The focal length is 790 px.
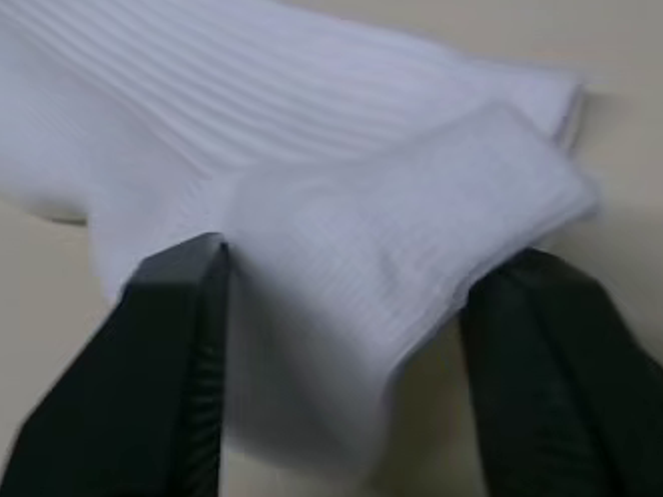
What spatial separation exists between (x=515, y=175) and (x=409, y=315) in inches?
0.82

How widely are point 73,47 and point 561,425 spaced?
5.29 inches

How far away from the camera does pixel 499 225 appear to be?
8.4 cm

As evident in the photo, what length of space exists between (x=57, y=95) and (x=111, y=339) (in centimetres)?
10.0

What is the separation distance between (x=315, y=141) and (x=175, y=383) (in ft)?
0.253

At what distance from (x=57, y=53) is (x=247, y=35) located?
0.044 m

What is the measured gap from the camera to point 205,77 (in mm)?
151

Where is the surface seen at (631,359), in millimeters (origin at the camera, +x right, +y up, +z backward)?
(26, -9, -70)

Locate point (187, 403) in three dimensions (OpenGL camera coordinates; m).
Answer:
(-0.012, -0.013, -0.067)

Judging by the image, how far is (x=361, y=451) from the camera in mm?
93

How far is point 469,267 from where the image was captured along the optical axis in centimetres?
8.1

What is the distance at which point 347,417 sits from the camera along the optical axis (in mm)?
91

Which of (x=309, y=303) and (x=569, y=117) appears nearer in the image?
(x=309, y=303)

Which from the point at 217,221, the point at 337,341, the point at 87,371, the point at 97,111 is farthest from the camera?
the point at 97,111

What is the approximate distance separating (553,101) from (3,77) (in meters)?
0.111

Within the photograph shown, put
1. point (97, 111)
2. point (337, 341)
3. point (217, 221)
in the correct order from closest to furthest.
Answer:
point (337, 341)
point (217, 221)
point (97, 111)

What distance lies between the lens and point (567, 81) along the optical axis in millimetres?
127

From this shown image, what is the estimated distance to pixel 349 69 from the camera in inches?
5.64

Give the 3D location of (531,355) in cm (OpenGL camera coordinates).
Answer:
(1.8, -1.0, -7.4)

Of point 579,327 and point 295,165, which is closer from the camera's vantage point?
point 579,327

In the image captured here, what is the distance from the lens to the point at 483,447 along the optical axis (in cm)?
8.0

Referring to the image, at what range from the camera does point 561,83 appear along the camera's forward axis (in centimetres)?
12.7

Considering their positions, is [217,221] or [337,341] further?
[217,221]
